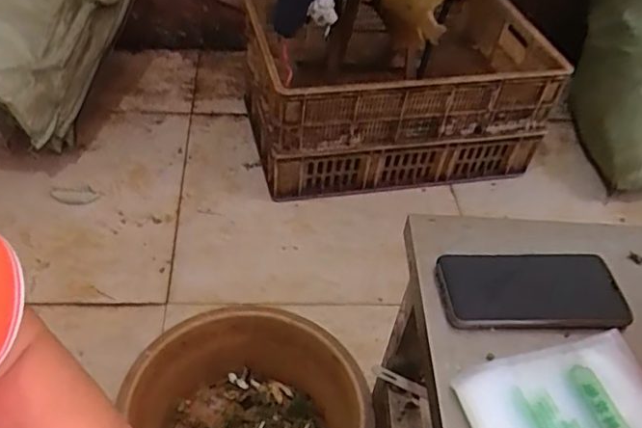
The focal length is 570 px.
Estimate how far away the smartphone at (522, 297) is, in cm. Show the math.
Opposite edges: (439, 292), (622, 293)
Physical size parallel to the image plane ≈ 15.6 cm
Size in the image = √((622 - 439)² + (293 - 292)²) = 183 px
Distance = focal length × physical size / size in the image = 570 × 15.6 / 183 = 48.6 cm
